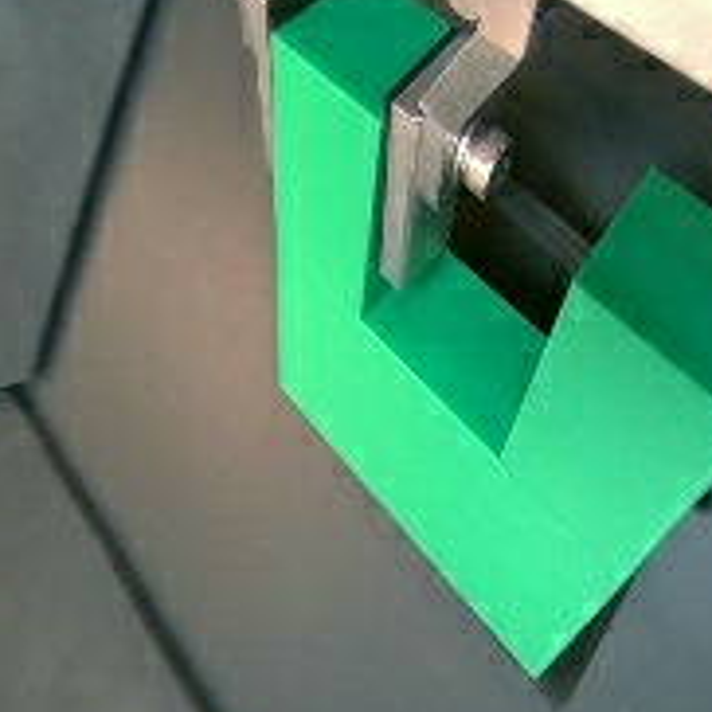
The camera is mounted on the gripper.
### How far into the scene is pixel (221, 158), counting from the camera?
about 27.0 cm

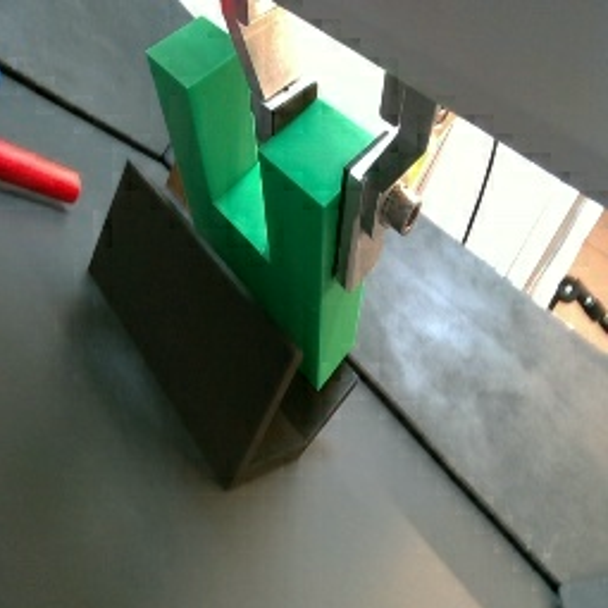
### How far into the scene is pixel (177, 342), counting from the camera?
about 15.6 cm

